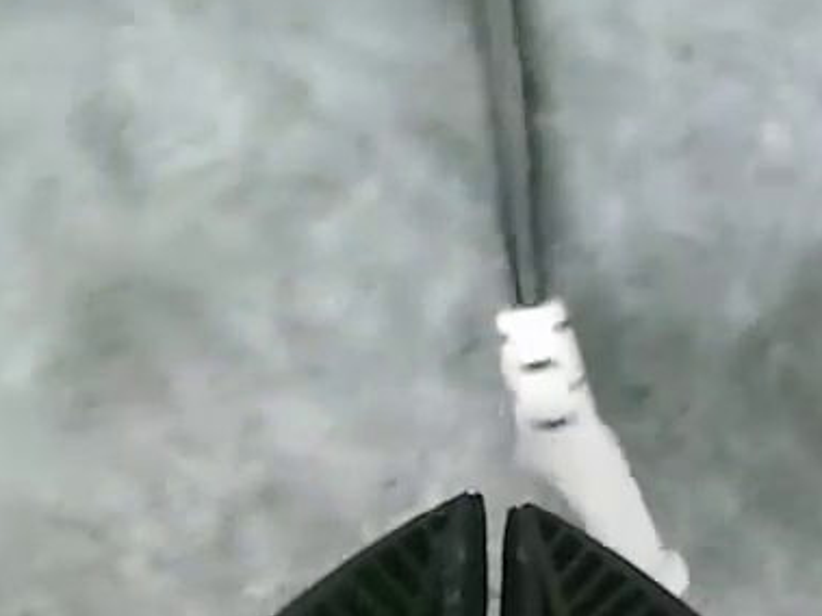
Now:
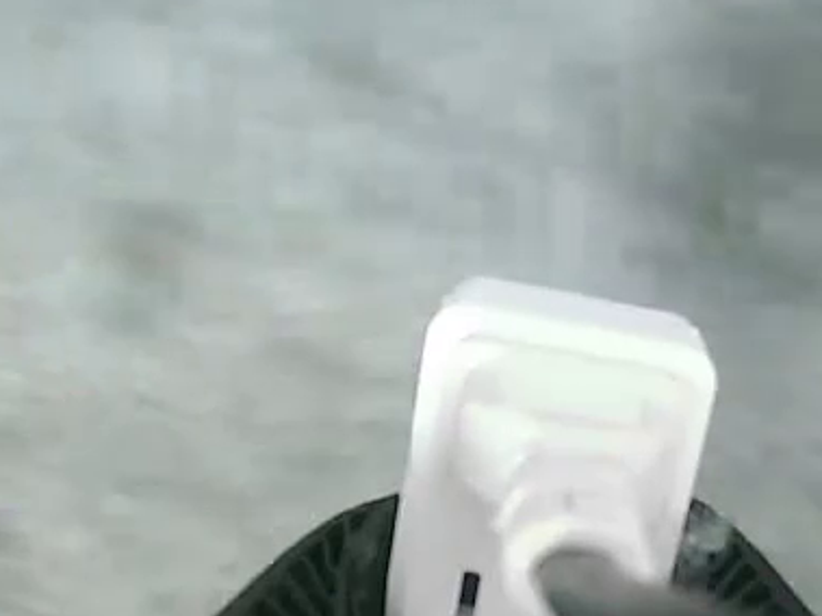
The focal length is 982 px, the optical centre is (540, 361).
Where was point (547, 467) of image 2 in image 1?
moved
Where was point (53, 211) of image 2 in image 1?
out of view
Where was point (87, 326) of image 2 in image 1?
out of view
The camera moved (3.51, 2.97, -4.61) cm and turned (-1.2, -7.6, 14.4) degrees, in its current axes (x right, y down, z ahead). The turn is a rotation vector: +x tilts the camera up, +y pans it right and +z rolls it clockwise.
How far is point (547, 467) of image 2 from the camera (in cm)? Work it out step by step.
Match in image 1: it moved, so can't triangulate
Estimated depth ≈ 10.0 cm
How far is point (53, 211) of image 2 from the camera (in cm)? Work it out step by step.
Match in image 1: out of view, so can't triangulate
Estimated depth ≈ 17.9 cm
